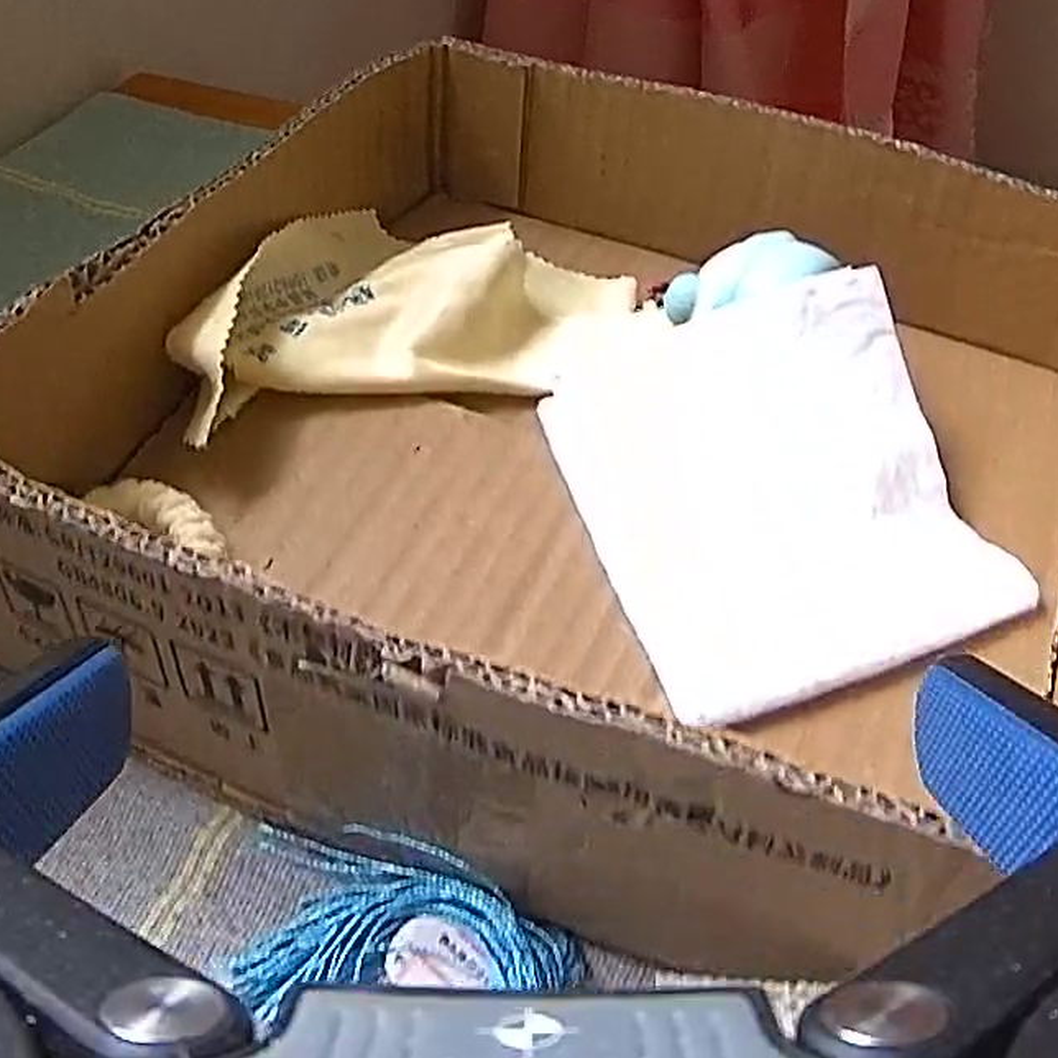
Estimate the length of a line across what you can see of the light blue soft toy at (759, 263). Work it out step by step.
True size ≈ 4.8 cm
Endpoints: (658, 299), (815, 244)
Apparent size = √((815 − 658)² + (299 − 244)²) = 166 px
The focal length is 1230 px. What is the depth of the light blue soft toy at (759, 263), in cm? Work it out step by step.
Distance from the camera = focal length × true size ÷ apparent size = 1230 × 4.8 ÷ 166 = 35.6 cm
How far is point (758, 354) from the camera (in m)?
0.316
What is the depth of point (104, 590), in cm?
22.3
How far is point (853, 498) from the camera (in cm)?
29.6
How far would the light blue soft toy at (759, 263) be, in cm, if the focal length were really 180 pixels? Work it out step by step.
Distance from the camera = focal length × true size ÷ apparent size = 180 × 4.8 ÷ 166 = 5.2 cm
